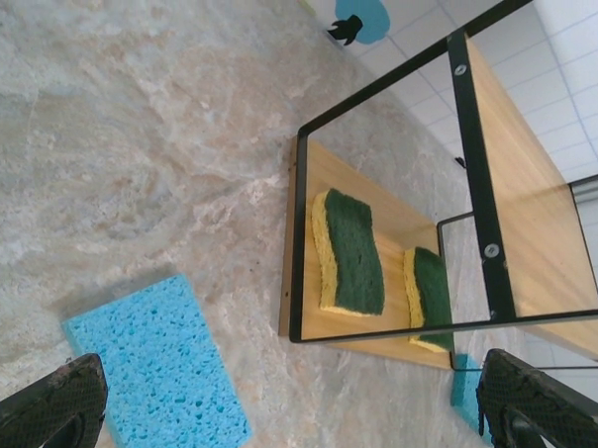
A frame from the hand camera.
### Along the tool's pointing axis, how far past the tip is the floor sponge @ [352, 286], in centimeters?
22cm

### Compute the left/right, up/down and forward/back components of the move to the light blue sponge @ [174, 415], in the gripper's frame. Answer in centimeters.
7cm left, 12cm down and 8cm forward

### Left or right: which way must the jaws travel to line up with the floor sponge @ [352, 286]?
right

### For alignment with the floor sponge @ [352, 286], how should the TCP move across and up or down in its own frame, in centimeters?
6cm right and 12cm down

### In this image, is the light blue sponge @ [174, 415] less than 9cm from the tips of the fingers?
no

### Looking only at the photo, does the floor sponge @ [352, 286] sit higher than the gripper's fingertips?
yes

